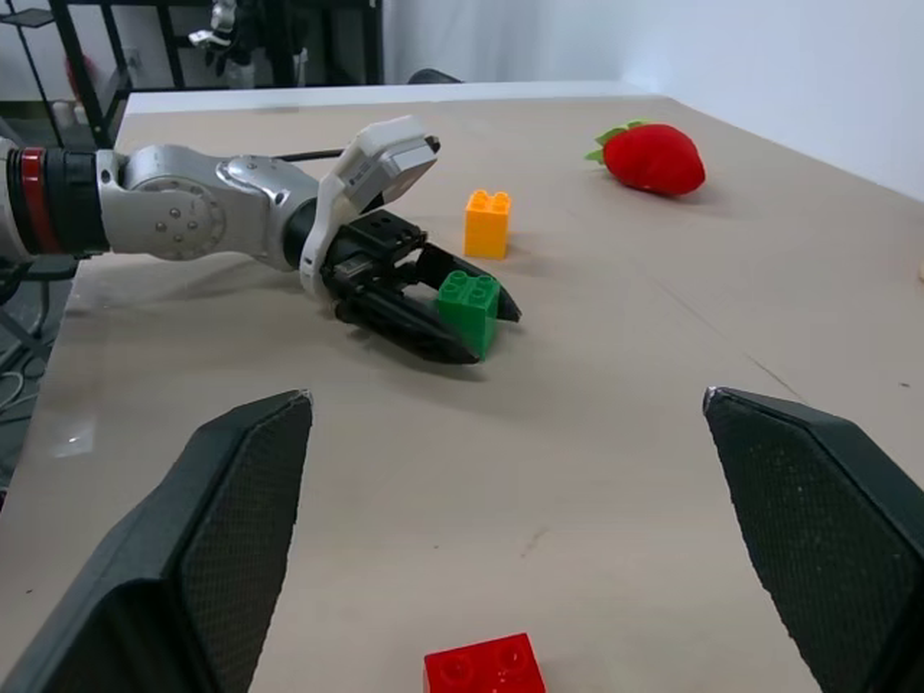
Q1. How much jaw opening does the yellow-orange cube require, in cm?
A1. 3.0 centimetres.

Q2. Longest side of the yellow-orange cube — how long, in cm?
A2. 4.7 centimetres.

